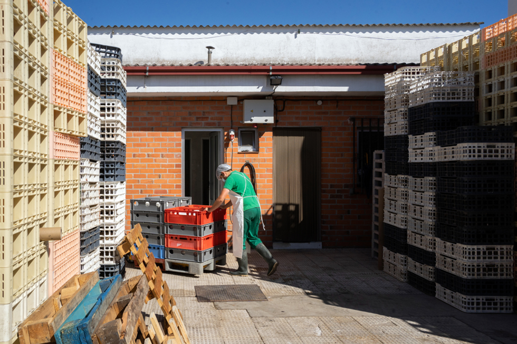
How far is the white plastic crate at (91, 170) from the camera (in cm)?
541.8
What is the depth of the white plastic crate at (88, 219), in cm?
546.1
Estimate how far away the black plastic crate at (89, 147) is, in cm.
542.2
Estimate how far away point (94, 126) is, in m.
5.535
